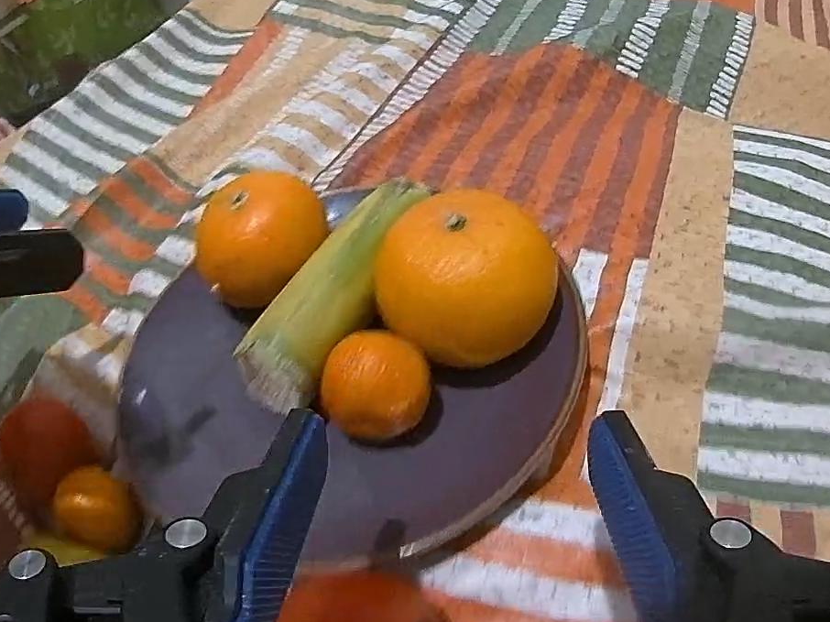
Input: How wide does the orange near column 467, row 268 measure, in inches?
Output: 2.5 in
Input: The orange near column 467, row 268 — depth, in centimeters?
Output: 18.4 cm
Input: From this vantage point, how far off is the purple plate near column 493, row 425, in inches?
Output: 7.5 in
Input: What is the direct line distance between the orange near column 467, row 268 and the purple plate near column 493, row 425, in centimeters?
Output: 5.4 cm
